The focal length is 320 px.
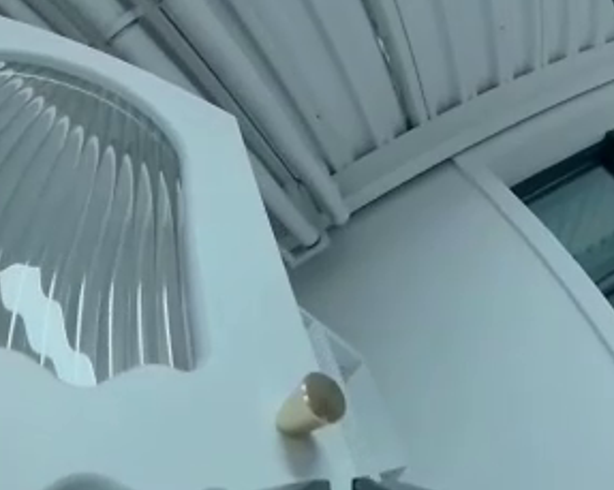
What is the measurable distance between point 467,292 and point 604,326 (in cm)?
51.4

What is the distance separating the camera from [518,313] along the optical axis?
3.264 feet

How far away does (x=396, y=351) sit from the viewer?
1118 millimetres

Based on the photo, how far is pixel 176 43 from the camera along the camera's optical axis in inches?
32.90

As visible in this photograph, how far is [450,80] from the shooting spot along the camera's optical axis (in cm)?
150.1

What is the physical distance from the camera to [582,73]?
1.408 m

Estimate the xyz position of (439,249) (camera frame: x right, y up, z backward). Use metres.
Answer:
(0.550, -0.003, -1.296)

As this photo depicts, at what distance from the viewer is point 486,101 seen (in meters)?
1.554

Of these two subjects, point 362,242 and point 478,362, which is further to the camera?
point 362,242

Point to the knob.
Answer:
(313, 403)

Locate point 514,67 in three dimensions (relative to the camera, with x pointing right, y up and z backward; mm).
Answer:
(1062, 1007, -1510)

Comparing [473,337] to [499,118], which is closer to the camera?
[473,337]

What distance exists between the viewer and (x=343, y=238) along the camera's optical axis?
1565mm

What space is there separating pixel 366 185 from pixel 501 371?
3.351 ft

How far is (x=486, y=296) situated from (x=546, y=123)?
1.055 meters

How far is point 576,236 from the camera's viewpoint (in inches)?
57.27

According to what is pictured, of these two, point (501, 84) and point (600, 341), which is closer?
point (600, 341)

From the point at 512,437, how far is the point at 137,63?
4.896 ft
